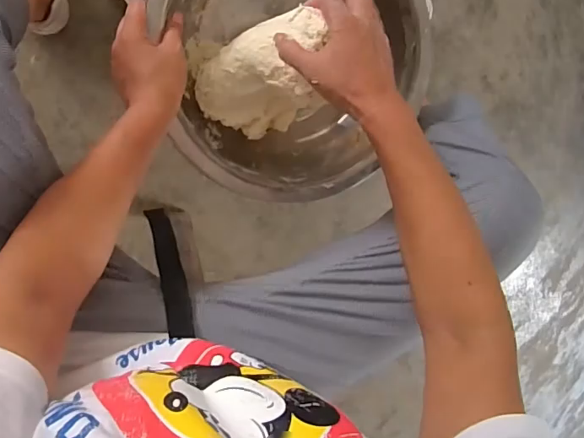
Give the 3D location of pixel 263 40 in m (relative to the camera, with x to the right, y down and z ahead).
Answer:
(-0.023, -0.176, 0.495)

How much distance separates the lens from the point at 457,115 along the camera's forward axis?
0.637 meters

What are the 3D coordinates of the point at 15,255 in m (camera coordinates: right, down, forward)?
(-0.185, 0.029, 0.316)

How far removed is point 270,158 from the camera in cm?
62.2

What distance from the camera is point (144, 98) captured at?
440 millimetres

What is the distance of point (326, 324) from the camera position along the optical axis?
0.498 m

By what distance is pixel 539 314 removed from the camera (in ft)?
4.452

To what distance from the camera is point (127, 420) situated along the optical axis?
0.234 metres

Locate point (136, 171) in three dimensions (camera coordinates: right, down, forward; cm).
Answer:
(-13.0, -3.9, 41.8)

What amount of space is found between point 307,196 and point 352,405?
692mm

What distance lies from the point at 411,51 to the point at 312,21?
18.5 centimetres

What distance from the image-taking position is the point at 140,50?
1.455ft

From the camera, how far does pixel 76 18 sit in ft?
2.240

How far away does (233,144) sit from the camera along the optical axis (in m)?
0.620
